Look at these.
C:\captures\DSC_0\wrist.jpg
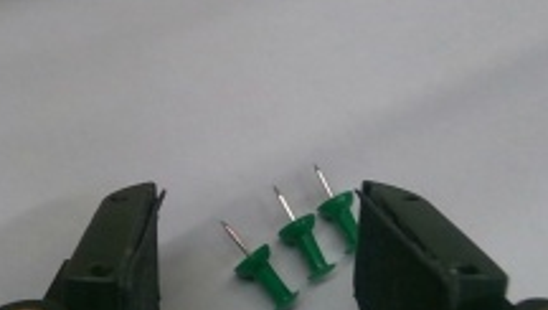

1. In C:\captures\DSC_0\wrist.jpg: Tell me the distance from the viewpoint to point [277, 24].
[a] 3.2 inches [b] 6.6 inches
b
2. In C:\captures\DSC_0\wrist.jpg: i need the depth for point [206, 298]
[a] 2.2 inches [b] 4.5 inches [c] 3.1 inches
b
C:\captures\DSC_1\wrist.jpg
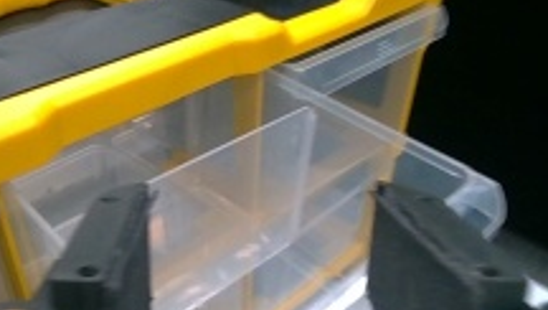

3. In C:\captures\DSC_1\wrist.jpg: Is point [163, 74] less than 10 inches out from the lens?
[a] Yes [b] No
a
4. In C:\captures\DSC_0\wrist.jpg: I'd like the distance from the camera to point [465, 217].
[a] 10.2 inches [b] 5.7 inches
b
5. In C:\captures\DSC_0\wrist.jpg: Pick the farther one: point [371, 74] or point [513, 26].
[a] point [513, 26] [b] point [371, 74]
a
